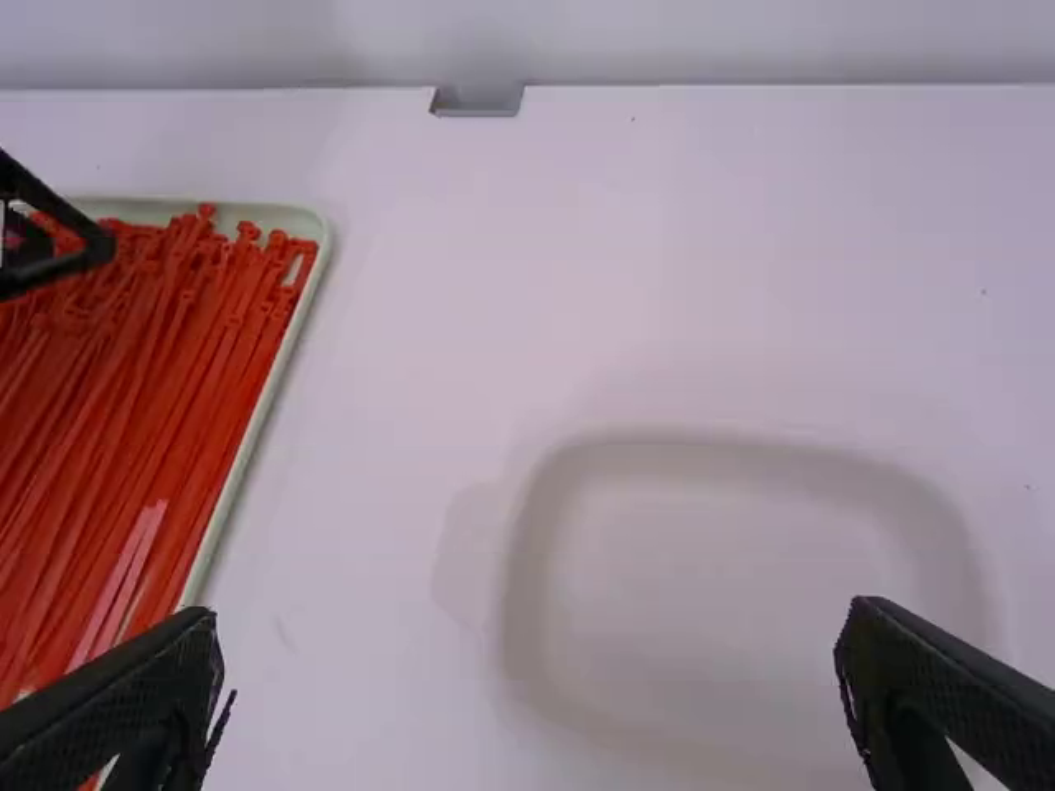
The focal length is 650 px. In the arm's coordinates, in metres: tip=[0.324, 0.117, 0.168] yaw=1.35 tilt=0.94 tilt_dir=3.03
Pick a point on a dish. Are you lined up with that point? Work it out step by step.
Dish: pixel (726, 577)
Spot straight below the gripper: (605, 702)
Offset right in the image ~ 0.056 m
Offset up in the image ~ 0.051 m
Image right, in the arm's axes = (cos(yaw), sin(yaw)) = (cos(1.35), sin(1.35)) = (0.219, 0.976)
Image up, in the arm's axes = (-sin(yaw), cos(yaw)) = (-0.976, 0.219)
Move = offset right * image right + offset up * image up = 0.056 * (0.219, 0.976) + 0.051 * (-0.976, 0.219) = (-0.038, 0.066) m
New position = tip + move = (0.324, 0.117) + (-0.038, 0.066) = (0.286, 0.183) m
Distance to move = sqrt((-0.038)**2 + 0.066**2) = 0.076 m
Lined up (within 0.02 m)? 0.076 >= 0.02, so no
